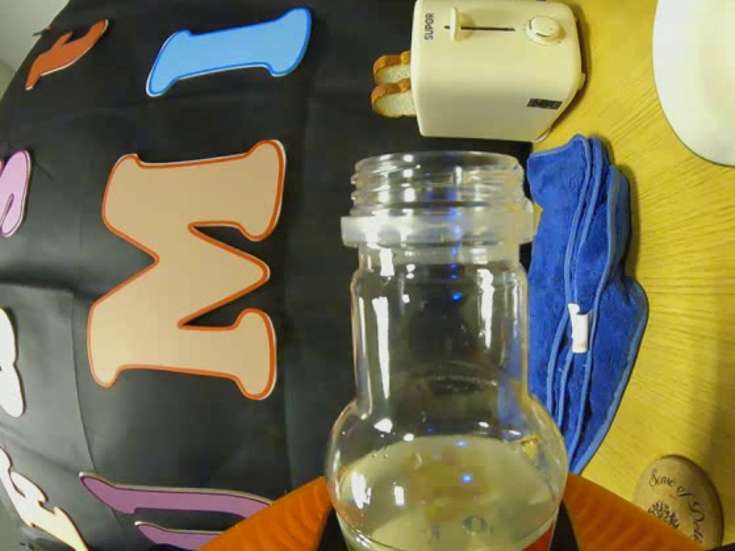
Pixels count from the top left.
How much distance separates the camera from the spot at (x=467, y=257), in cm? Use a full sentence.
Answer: The spot at (x=467, y=257) appears at a camera distance of 7.9 centimeters.
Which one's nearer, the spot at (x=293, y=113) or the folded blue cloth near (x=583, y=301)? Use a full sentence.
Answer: Comparing the spot at (x=293, y=113) with the folded blue cloth near (x=583, y=301), the nearer to the camera is the folded blue cloth near (x=583, y=301).
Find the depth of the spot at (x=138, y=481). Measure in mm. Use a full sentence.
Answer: The depth of the spot at (x=138, y=481) is 519 millimeters.
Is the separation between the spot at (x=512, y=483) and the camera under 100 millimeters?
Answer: Yes
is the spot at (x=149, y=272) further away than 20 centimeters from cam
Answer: Yes
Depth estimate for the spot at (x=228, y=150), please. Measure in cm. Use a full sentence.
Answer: The spot at (x=228, y=150) sits 52.4 centimeters from the camera.
